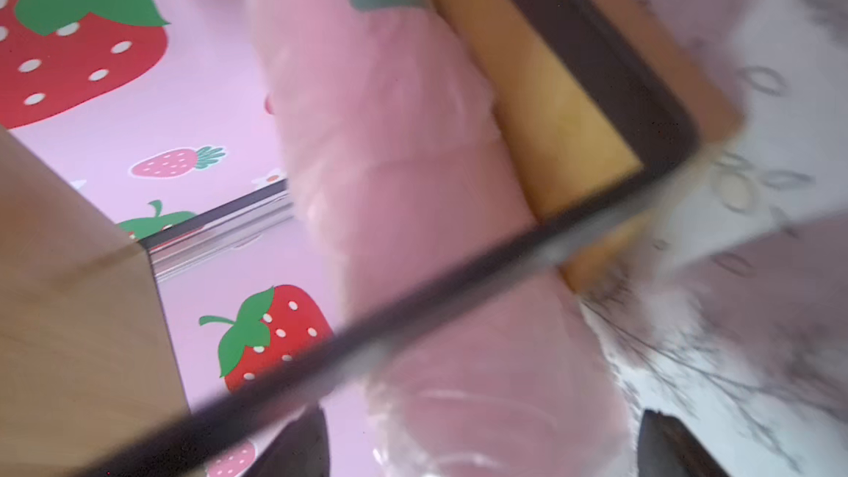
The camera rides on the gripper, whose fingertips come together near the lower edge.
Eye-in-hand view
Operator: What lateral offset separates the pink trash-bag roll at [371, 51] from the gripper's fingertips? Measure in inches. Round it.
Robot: Best guess: 1 in to the left.
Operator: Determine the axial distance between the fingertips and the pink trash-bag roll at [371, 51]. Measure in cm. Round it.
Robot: Still 4 cm.
